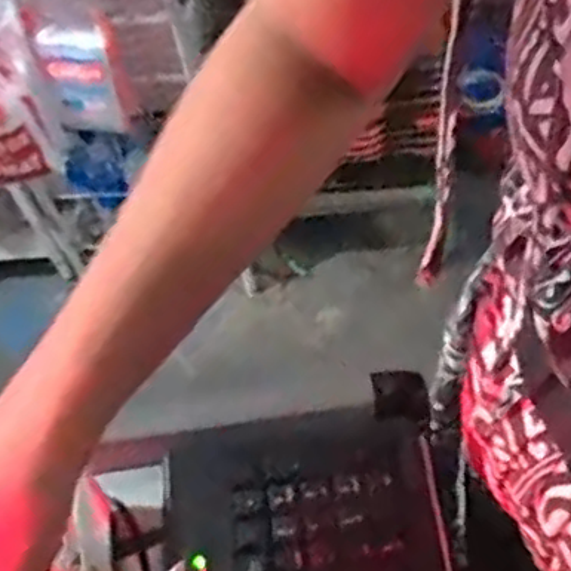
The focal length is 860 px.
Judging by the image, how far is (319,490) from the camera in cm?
50.7

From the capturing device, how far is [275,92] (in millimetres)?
393

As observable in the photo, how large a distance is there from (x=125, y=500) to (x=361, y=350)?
1185mm

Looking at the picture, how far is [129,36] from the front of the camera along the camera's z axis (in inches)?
51.72

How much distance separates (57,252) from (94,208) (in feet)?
0.403

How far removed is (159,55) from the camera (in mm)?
1387

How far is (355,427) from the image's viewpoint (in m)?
0.531

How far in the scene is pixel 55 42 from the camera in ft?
4.033

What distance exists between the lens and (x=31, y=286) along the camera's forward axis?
190.2 centimetres

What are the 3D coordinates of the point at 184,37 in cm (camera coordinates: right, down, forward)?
(-14.0, -35.7, 129.6)

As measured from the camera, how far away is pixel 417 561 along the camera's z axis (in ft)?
1.548

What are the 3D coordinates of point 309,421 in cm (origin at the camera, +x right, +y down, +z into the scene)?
(1.6, 8.5, 53.5)

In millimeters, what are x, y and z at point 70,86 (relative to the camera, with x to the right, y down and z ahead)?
(-303, -285, 1313)

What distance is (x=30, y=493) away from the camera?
14.03 inches

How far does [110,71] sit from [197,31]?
0.143m
